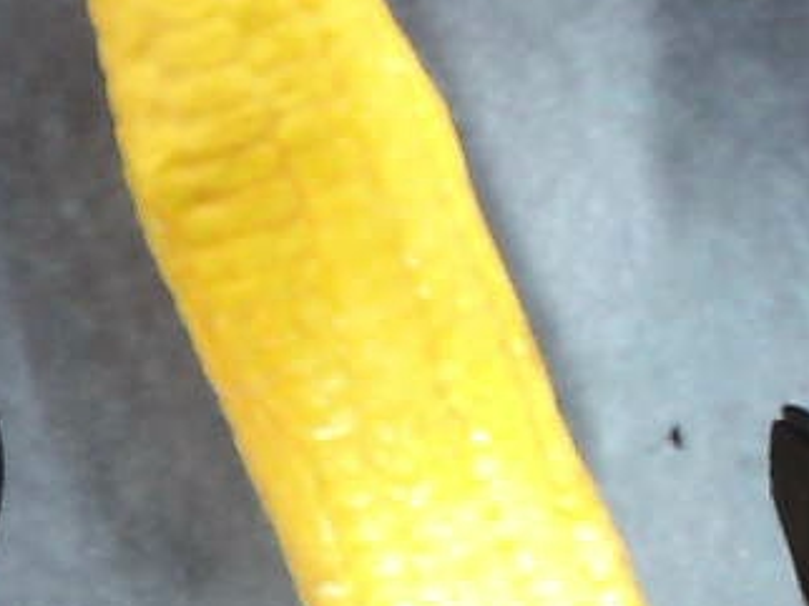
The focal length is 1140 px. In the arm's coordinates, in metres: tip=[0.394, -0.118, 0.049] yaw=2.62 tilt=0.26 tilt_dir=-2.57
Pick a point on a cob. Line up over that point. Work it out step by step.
Cob: at (365, 345)
Where the gripper would land: (389, 451)
Offset right in the picture ≈ -0.003 m
Offset up in the picture ≈ 0.012 m
Picture right, in the arm's axes = (cos(yaw), sin(yaw)) = (cos(2.62), sin(2.62)) = (-0.867, 0.498)
Picture up, in the arm's axes = (-sin(yaw), cos(yaw)) = (-0.498, -0.867)
Move = offset right · picture right + offset up · picture up = -0.003 · (-0.867, 0.498) + 0.012 · (-0.498, -0.867) = (-0.003, -0.012) m
New position = tip + move = (0.394, -0.118) + (-0.003, -0.012) = (0.391, -0.130) m
Distance to move = √((-0.003)² + (-0.012)²) = 0.012 m
Lined up before the move (within 0.02 m)? 0.012 < 0.02, so yes
